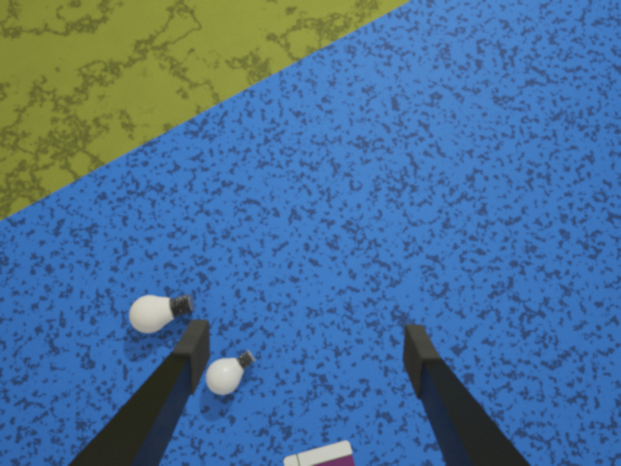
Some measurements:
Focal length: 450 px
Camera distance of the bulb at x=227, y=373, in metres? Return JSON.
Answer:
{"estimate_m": 0.349}
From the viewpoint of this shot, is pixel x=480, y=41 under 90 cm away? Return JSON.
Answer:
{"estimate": true}
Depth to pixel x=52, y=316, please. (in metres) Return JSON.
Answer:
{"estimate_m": 0.383}
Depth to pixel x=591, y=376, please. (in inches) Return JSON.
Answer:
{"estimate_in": 14.8}
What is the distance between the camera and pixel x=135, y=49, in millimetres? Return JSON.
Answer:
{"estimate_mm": 1140}
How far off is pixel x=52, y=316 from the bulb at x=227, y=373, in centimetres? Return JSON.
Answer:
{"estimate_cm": 16.3}
